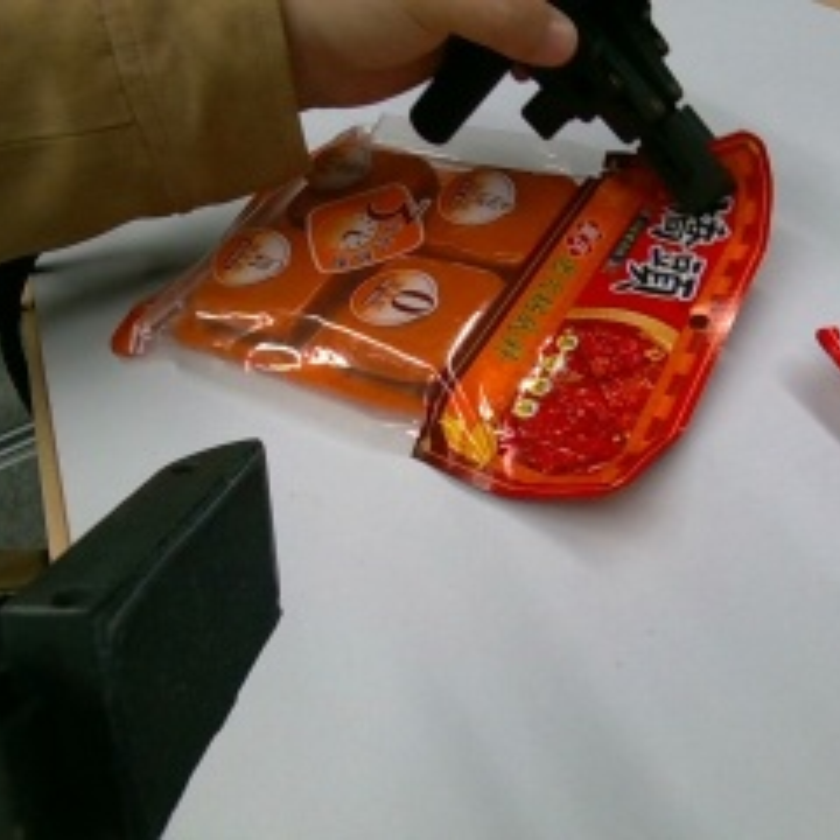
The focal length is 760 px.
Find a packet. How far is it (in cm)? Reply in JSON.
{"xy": [498, 302], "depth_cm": 30.6}
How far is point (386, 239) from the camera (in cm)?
33.7
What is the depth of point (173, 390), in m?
0.321
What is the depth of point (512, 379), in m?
0.284
